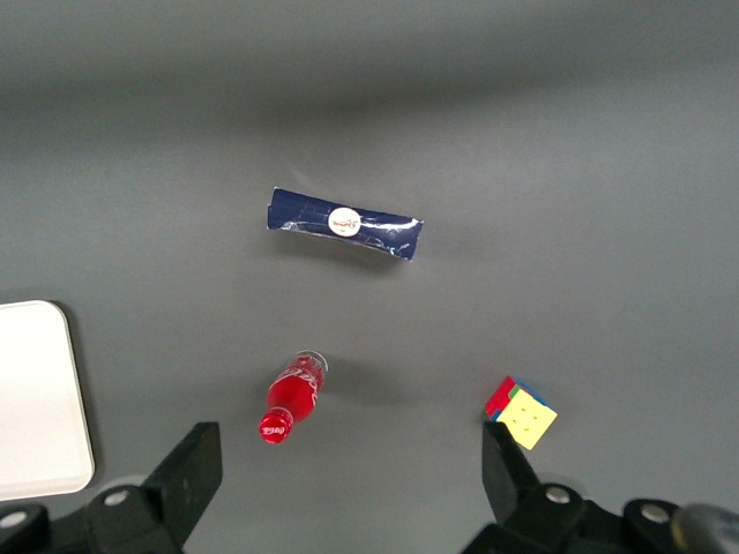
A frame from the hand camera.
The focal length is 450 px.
> How far off is point (419, 22) from whoever took this picture (cm)?
~54.7 centimeters
> Guess how far point (328, 414) is from the lens. Measure in cm.
~59.7 centimeters
> Give me the range from the camera to point (208, 406). Measure in cm.
~59.9 centimeters
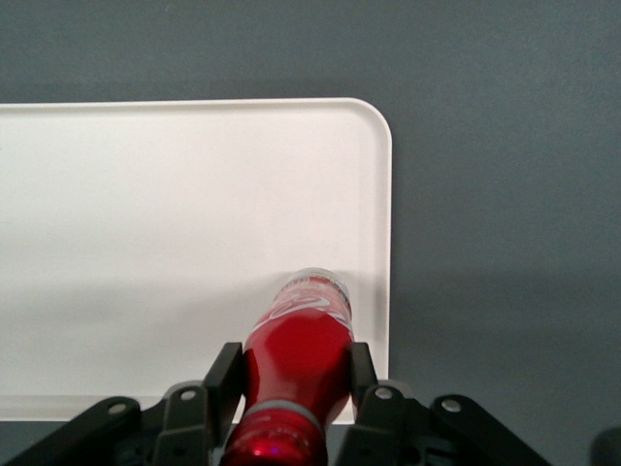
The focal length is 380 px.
> How far off is point (587, 344) from whoever took this picture (cm)?
~31.9 centimeters
> Guess how far point (590, 255) is from the lens. Measure in cm.
~31.0 centimeters
> Give me the range from the camera to point (298, 44). Measure in cm.
~29.4 centimeters
